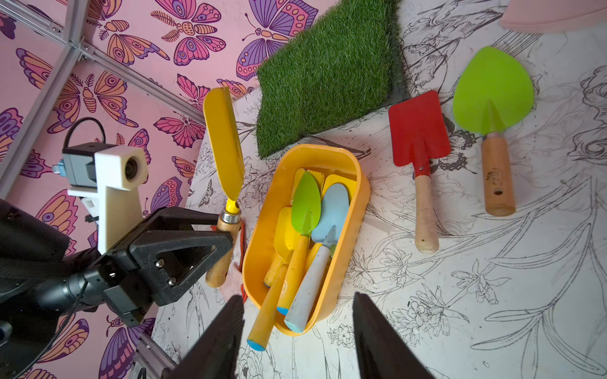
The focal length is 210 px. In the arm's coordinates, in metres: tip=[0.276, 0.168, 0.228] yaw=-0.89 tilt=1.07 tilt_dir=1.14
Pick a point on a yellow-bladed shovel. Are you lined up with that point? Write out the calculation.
Yellow-bladed shovel: pixel (222, 145)
Going straight down, the gripper lands at: (418, 301)
Error right in the picture ≈ -0.074 m
Error up in the picture ≈ 0.107 m
Picture right, in the arm's axes = (cos(yaw), sin(yaw)) = (cos(-0.89), sin(-0.89)) = (0.629, -0.777)
Picture up, in the arm's axes = (-sin(yaw), cos(yaw)) = (0.777, 0.629)
Move = error right × picture right + error up × picture up = -0.074 × (0.629, -0.777) + 0.107 × (0.777, 0.629) = (0.037, 0.125) m
New position = tip + move = (0.276, 0.168) + (0.037, 0.125) = (0.313, 0.293) m
Length of the move = √(0.037² + 0.125²) = 0.130 m
Lined up (within 0.02 m)? 0.130 ≥ 0.02, so no
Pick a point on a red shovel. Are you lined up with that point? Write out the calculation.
Red shovel: pixel (420, 138)
Going straight down, the gripper lands at: (418, 301)
Error right in the picture ≈ 0.046 m
Error up in the picture ≈ 0.184 m
Picture right, in the arm's axes = (cos(yaw), sin(yaw)) = (cos(-0.89), sin(-0.89)) = (0.629, -0.777)
Picture up, in the arm's axes = (-sin(yaw), cos(yaw)) = (0.777, 0.629)
Move = error right × picture right + error up × picture up = 0.046 × (0.629, -0.777) + 0.184 × (0.777, 0.629) = (0.172, 0.080) m
New position = tip + move = (0.276, 0.168) + (0.172, 0.080) = (0.448, 0.248) m
Length of the move = √(0.172² + 0.080²) = 0.190 m
Lined up (within 0.02 m)? 0.190 ≥ 0.02, so no
